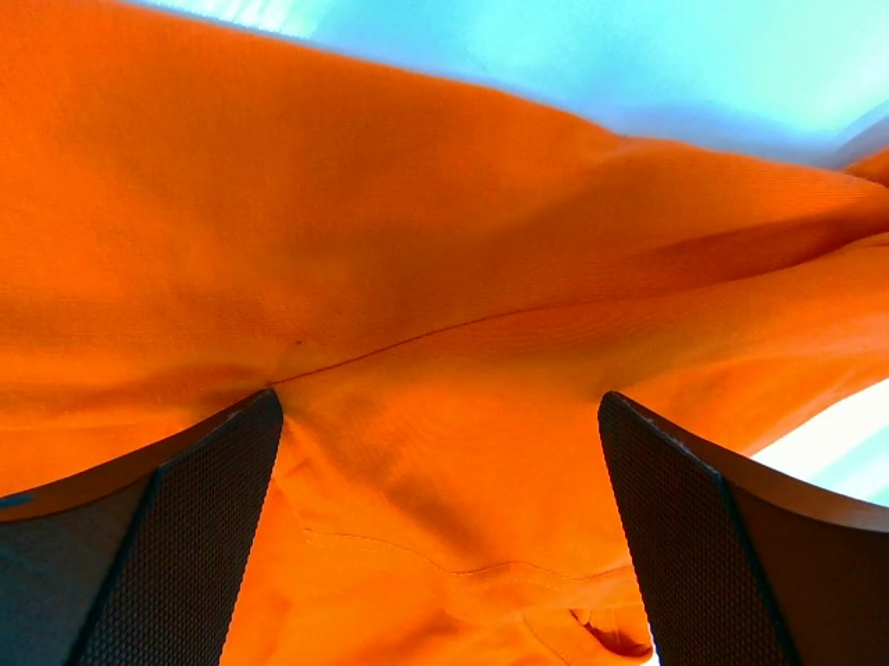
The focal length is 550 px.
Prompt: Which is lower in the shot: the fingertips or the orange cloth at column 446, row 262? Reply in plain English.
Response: The fingertips are lower in the shot.

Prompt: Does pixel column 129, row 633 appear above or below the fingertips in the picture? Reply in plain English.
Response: Pixel column 129, row 633 appears below the fingertips in the picture.

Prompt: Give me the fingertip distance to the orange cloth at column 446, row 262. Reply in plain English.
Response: About 40mm.

